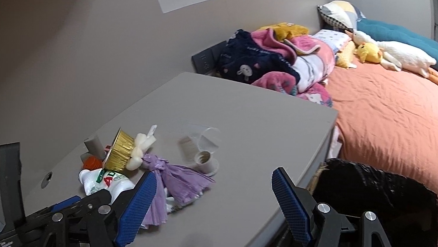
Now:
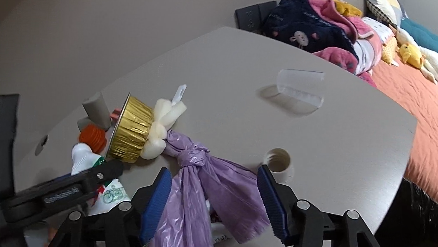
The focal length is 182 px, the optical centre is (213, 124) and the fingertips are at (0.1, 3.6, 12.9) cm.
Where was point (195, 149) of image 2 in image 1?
[158, 160]
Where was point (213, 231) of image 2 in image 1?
[168, 203]
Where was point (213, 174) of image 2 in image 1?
[169, 173]
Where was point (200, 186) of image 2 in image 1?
[160, 180]
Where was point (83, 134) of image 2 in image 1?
[86, 163]
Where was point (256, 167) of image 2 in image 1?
[194, 166]
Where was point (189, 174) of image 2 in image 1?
[154, 174]
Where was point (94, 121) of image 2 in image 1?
[93, 154]
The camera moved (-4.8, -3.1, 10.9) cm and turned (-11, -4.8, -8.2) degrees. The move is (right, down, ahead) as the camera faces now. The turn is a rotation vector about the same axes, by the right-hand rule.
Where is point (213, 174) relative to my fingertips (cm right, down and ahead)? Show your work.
Match in image 1: (169, 173)
Lens distortion: small
With the camera's turn undone = (169, 173) rotated by (11, 4.8, 8.2) degrees = (182, 131)
Parallax in y = 131 - 174 = -43 px
Pixels from centre = 131 - 124 = 7 px
Depth = (focal length * move down - pixels from centre * move ahead) / parallax = (182 * (-3.1) - 7 * 10.9) / (-43) = (-564.2 - 76.3) / (-43) = -640.5 / (-43) = 14.9 cm
Right of the camera = (x - centre x) * depth / focal length = (213 - 213) * 14.9 / 182 = 0.0 cm
Down from the camera = (y - centre y) * depth / focal length = (174 - 124) * 14.9 / 182 = 4.1 cm
From the fingertips = (right, down, depth) - fingertips = (0.0, 4.1, 14.9) - (0.1, 3.6, 12.9) = (-0.1, 0.5, 2.0) cm
Between the fingers? no
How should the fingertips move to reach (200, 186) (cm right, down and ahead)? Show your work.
Match in image 1: (160, 180)
Lens distortion: small
With the camera's turn undone = (160, 180) rotated by (11, 4.8, 8.2) degrees = (173, 136)
Parallax in y = 136 - 186 = -50 px
Pixels from centre = 136 - 124 = 12 px
Depth = (focal length * move down - pixels from centre * move ahead) / parallax = (182 * (-3.1) - 12 * 10.9) / (-50) = (-564.2 - 130.8) / (-50) = -695 / (-50) = 13.9 cm
Right of the camera: about -1.1 cm
Down from the camera: about 4.9 cm
From the fingertips = (right, down, depth) - fingertips = (-1.1, 4.9, 13.9) - (0.1, 3.6, 12.9) = (-1.2, 1.3, 1.0) cm
Between the fingers? maybe
